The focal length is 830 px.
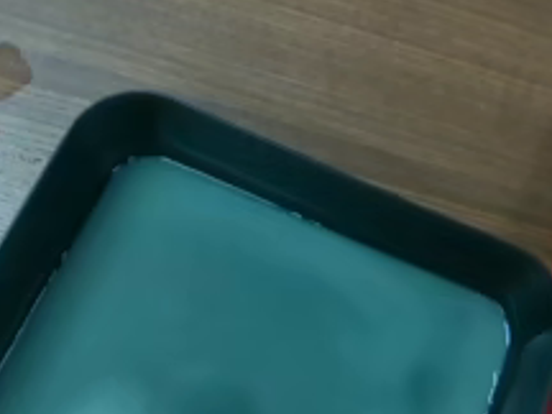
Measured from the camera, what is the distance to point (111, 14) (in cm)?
36.0

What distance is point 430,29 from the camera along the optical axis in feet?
1.20

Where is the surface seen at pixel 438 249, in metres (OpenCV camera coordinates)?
(0.062, 0.016, 0.312)

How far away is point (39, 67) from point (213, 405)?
0.501 feet

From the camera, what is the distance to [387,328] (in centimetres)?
31.7

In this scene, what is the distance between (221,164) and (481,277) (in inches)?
4.33

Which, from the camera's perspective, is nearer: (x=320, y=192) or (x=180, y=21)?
(x=320, y=192)

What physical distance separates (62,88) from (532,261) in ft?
0.65

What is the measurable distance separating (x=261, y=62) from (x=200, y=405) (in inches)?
5.60

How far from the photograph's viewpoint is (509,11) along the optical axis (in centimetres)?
37.0

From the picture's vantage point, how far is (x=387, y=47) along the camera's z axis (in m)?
0.36

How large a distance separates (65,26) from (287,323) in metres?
0.15

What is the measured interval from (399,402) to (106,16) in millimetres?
199

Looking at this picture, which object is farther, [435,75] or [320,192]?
[435,75]

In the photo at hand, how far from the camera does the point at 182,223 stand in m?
0.33

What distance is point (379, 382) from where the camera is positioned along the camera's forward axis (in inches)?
12.23

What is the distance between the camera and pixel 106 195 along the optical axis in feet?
1.08

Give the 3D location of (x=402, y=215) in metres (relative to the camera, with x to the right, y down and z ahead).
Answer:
(0.048, 0.003, 0.306)

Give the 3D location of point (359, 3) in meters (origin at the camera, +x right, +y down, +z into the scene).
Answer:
(0.038, -0.091, 0.368)

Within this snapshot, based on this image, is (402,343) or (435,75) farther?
(435,75)

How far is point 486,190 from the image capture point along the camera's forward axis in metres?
0.34
